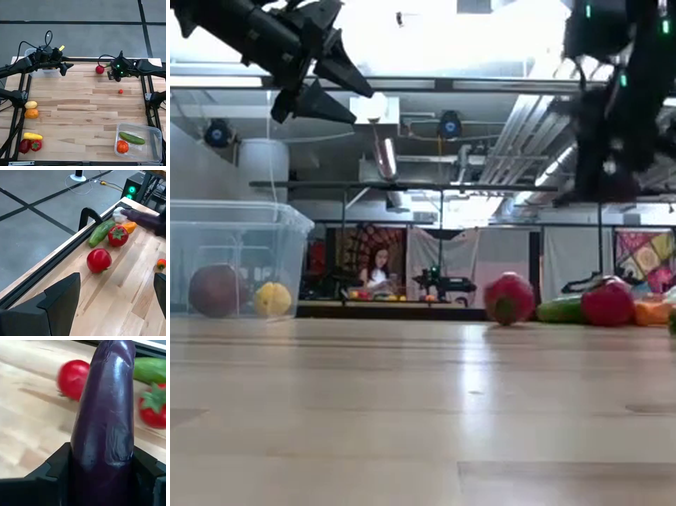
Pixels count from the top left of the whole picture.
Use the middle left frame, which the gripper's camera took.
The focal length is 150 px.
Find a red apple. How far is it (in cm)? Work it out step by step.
Position in the image: (98, 260)
Edge pixels: (88, 266), (109, 254)
Apparent span = sqrt((109 - 88)^2 + (266 - 254)^2) = 24 px
Physical span ≈ 6.8 cm
Distance = focal length * physical span / apparent span = 150 * 6.8 / 24 = 42.5 cm
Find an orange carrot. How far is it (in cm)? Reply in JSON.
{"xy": [129, 226], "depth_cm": 57.3}
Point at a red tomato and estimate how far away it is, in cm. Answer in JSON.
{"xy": [117, 235], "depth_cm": 48.3}
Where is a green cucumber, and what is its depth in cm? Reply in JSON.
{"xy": [101, 232], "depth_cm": 50.4}
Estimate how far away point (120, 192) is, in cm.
275.8
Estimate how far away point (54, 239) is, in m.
1.638
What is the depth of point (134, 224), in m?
0.595
